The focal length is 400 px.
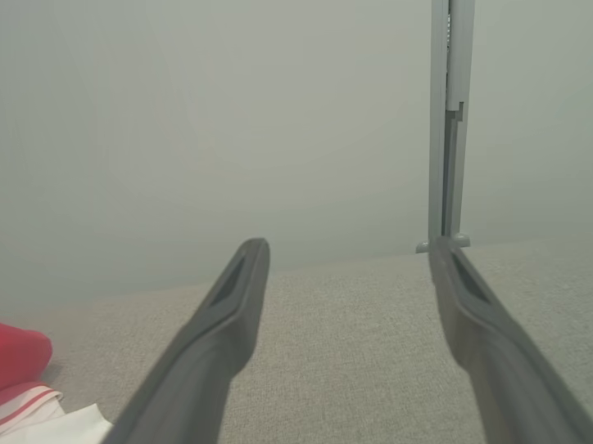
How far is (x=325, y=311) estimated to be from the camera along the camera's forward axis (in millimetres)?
374

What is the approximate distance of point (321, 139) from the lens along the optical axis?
26.58 inches

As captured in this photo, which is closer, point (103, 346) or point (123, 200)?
point (103, 346)

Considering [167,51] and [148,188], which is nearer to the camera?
[167,51]

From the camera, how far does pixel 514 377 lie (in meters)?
0.062

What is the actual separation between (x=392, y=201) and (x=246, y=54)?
1.161 ft

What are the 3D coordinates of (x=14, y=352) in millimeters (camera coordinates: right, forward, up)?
(-195, 311, -90)

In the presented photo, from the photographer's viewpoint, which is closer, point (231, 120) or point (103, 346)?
point (103, 346)

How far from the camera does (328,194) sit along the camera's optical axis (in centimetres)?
71.5

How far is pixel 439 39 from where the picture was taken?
0.620m

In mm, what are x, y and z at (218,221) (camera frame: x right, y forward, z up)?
(-133, 718, 3)

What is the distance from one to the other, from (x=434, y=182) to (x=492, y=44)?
0.259 metres

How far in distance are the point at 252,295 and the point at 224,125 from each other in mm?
597

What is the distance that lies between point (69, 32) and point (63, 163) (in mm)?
194

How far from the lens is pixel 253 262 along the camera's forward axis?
98 millimetres

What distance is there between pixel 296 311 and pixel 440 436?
0.566 ft

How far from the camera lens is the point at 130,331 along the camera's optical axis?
0.397 metres

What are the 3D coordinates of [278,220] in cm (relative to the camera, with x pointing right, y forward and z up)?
(-3.1, 72.7, 0.4)

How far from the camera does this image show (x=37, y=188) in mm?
669

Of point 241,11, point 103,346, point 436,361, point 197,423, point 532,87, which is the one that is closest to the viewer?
point 197,423

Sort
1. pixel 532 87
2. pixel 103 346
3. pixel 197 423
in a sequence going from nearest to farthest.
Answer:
pixel 197 423 → pixel 103 346 → pixel 532 87

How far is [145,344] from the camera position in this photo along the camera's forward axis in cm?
37.3

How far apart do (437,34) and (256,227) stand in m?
0.447
